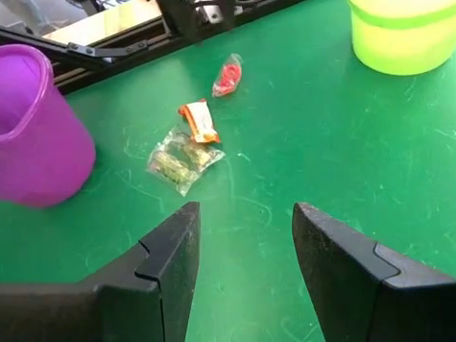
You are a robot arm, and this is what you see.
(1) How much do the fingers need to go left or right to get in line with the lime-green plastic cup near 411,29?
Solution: Close to 16.1 cm right.
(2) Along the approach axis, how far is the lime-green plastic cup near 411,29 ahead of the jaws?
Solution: Around 21.9 cm to go.
